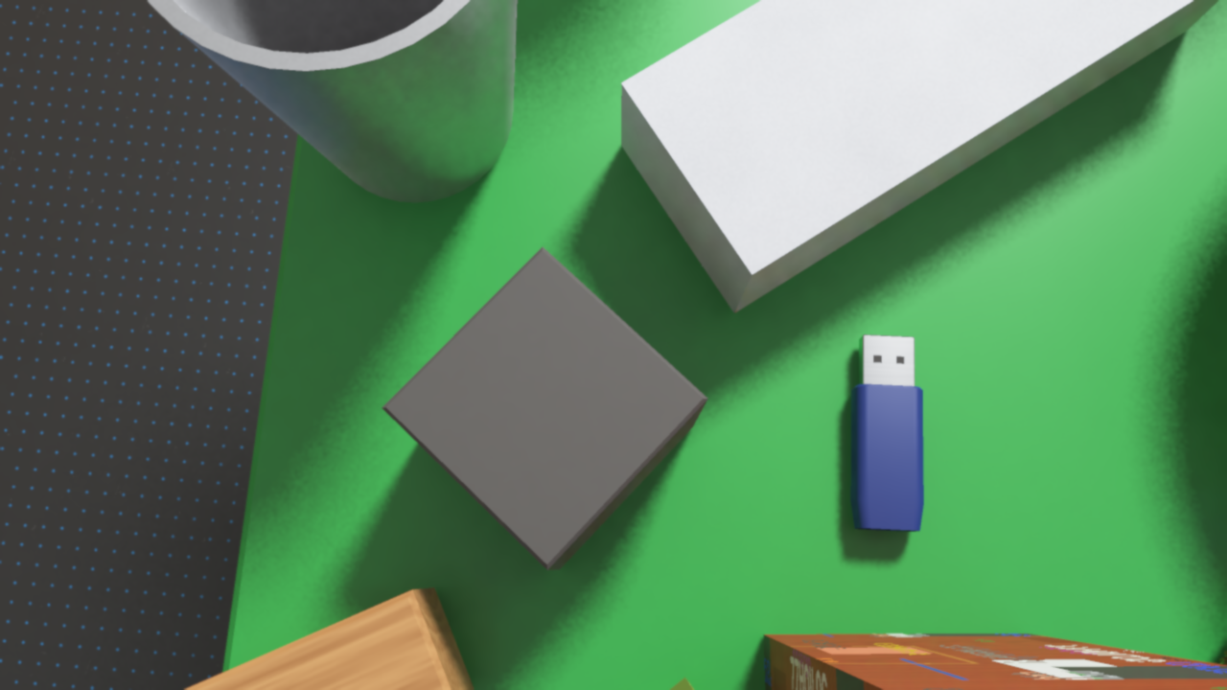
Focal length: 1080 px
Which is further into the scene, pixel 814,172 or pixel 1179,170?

Pixel 1179,170

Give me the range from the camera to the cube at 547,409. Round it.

21 cm

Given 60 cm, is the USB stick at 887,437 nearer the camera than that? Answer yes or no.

Yes

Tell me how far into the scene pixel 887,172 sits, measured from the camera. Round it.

23 cm

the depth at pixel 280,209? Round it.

108 cm

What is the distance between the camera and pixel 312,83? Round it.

18 cm

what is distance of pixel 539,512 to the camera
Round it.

21 cm

